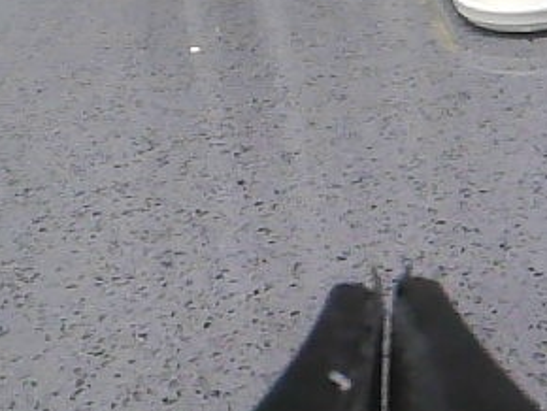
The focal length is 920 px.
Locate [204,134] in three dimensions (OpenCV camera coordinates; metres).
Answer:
(-0.027, -0.028, 0.363)

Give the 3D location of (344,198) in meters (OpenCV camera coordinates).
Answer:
(0.023, -0.002, 0.300)

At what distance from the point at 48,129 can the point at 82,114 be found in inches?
0.64

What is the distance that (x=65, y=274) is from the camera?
0.958 feet

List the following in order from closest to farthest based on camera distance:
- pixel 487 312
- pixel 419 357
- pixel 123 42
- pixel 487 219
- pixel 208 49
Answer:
pixel 419 357 < pixel 487 312 < pixel 487 219 < pixel 208 49 < pixel 123 42

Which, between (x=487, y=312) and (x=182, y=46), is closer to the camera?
(x=487, y=312)

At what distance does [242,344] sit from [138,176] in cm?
11.3

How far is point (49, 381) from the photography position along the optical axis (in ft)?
0.817

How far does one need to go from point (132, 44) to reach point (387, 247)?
0.816ft

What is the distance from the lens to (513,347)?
0.224 m

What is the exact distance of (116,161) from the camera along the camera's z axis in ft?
1.169

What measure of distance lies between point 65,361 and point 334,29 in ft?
0.804

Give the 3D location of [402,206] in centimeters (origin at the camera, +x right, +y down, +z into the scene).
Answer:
(4.1, 0.0, 29.0)

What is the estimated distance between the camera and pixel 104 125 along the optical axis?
389 millimetres

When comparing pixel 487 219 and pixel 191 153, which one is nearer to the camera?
pixel 487 219

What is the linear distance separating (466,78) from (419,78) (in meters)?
0.020

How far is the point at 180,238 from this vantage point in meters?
0.298

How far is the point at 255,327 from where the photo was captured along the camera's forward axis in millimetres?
252

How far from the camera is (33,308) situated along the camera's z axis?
0.280 m

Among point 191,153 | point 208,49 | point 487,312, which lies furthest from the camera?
point 208,49

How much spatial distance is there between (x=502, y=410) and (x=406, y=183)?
8.64 inches

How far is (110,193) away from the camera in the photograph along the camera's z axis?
0.334 metres

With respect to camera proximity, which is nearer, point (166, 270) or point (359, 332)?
point (359, 332)
